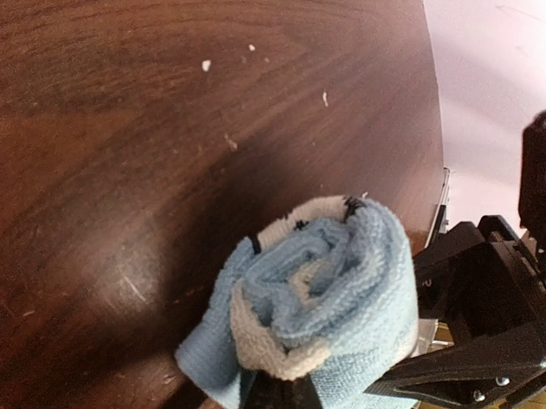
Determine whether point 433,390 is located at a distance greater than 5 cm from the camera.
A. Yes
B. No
A.
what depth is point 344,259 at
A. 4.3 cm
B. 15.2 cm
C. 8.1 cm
C.
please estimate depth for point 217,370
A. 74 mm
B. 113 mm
A.
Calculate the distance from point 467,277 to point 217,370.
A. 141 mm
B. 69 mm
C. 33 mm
A.
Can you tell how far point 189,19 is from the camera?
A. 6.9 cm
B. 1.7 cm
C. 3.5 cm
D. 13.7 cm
A.
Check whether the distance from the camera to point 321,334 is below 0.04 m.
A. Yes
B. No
B.
